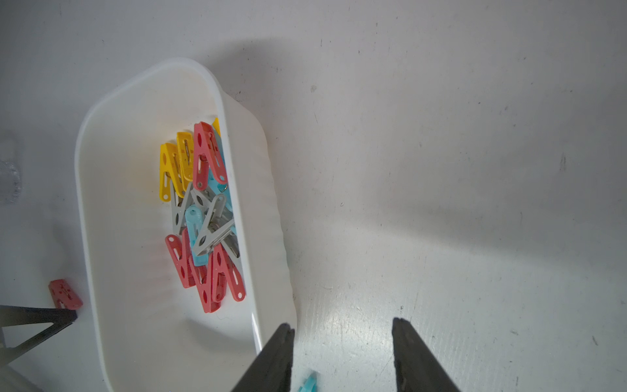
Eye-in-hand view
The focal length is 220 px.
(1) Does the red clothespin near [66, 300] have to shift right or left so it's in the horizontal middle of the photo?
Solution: right
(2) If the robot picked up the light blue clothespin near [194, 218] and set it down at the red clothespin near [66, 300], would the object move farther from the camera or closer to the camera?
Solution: farther
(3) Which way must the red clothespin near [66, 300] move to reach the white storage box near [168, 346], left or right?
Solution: right
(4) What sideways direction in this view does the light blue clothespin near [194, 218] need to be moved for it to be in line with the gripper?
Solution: right
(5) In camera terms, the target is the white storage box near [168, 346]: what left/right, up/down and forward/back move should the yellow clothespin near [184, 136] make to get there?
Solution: 1.0 cm to the left, 18.6 cm down and 0.7 cm back
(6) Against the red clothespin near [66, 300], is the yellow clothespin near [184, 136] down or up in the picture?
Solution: up
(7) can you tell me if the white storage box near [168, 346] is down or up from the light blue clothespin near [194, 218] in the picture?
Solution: down
